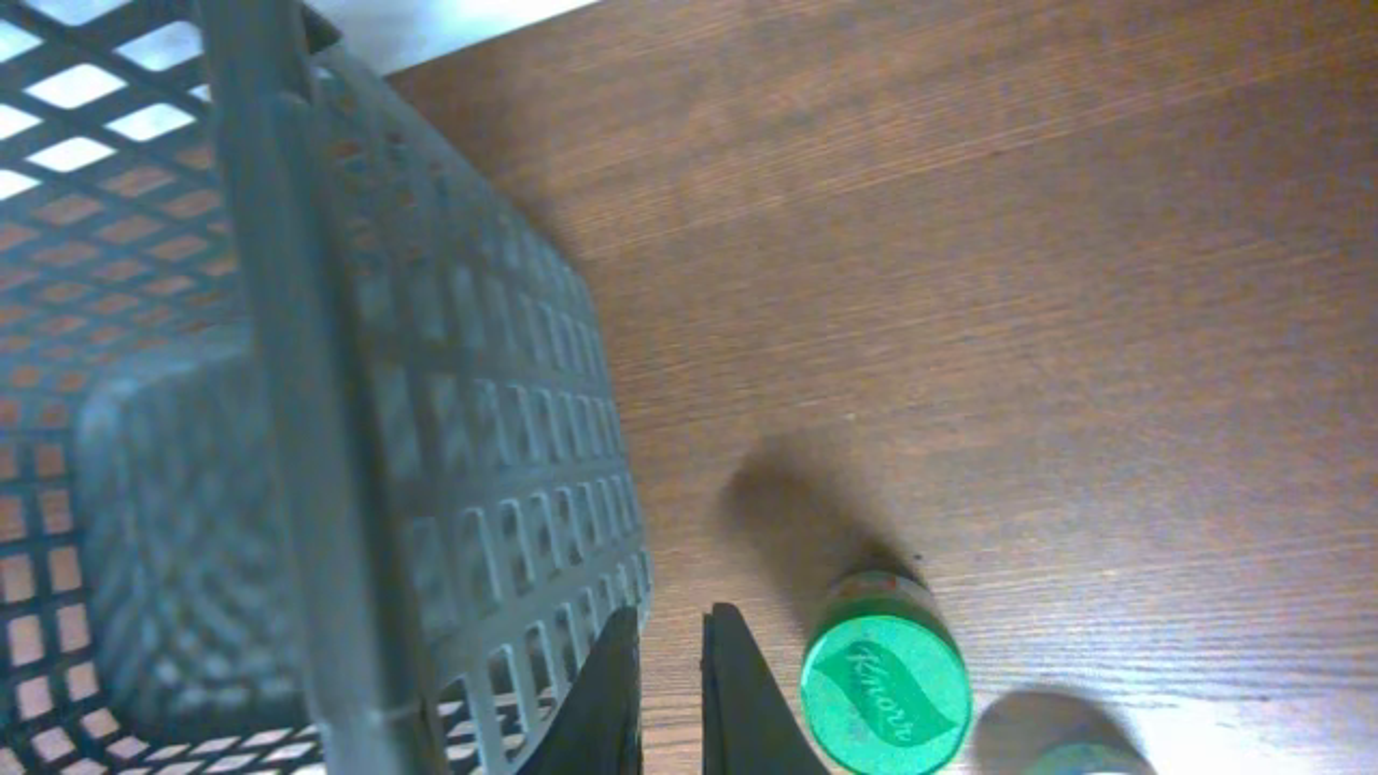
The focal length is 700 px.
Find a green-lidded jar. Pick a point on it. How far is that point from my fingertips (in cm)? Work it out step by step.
Where the fingertips would meet: at (681, 641), depth ≈ 9.5 cm
Green-lidded jar: at (883, 685), depth ≈ 27.1 cm
Forward = object depth - fingertip depth = 27.1 - 9.5 = 17.6 cm
Right of the fingertips ≈ 7.9 cm
Down from the fingertips ≈ 8.2 cm
Straight-line distance = √(forward² + right² + down²) = √(17.6² + 7.9² + 8.2²) = 21.0 cm
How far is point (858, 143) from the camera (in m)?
0.365
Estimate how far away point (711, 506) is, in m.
0.375
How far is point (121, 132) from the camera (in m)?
0.270
